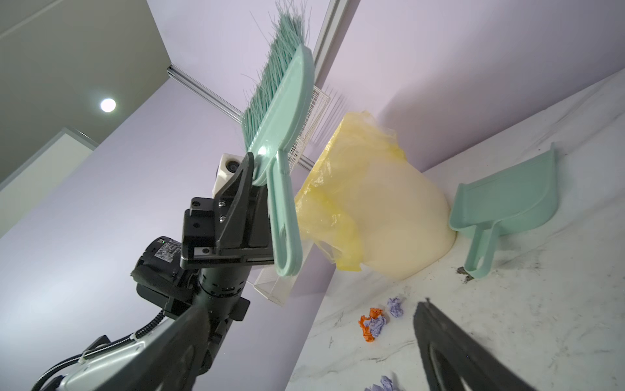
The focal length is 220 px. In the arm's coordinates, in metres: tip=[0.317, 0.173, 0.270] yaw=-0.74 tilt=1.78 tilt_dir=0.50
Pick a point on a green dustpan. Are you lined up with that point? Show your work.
Green dustpan: pixel (506, 202)
Where the gripper would land if it went straight down: below the picture
Offset right in the picture ≈ 0.179 m
Offset up in the picture ≈ 0.240 m
Picture right, in the arm's axes = (cos(yaw), sin(yaw)) = (cos(-0.74), sin(-0.74)) = (0.738, -0.674)
Picture up, in the arm's axes = (-sin(yaw), cos(yaw)) = (0.674, 0.738)
Move = offset right × picture right + offset up × picture up = 0.179 × (0.738, -0.674) + 0.240 × (0.674, 0.738) = (0.294, 0.056) m
Target = tip + move = (0.317, 0.173) + (0.294, 0.056) = (0.611, 0.229) m
Distance to move = √(0.294² + 0.056²) = 0.299 m
Lined up (within 0.02 m)? 0.299 ≥ 0.02, so no
